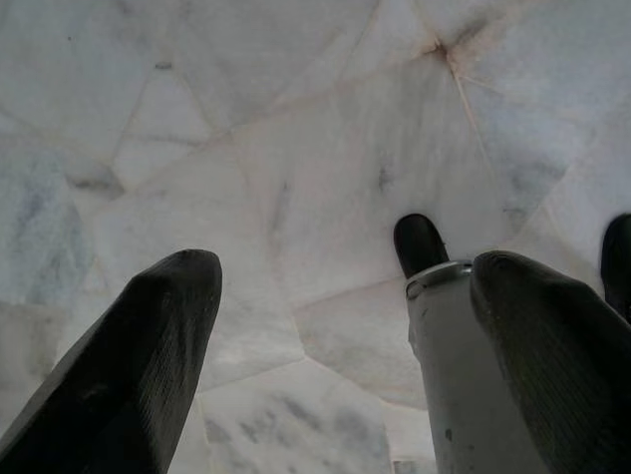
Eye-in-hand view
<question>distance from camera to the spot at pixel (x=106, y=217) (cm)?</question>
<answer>approx. 75.4 cm</answer>
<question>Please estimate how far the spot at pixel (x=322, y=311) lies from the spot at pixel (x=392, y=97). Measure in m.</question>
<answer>approx. 0.371 m</answer>
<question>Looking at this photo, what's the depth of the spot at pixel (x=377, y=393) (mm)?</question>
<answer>approx. 690 mm</answer>
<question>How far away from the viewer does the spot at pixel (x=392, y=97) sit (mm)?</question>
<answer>approx. 648 mm</answer>
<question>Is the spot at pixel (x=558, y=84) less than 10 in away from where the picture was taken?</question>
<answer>no</answer>
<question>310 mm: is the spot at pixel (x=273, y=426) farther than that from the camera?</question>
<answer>yes</answer>
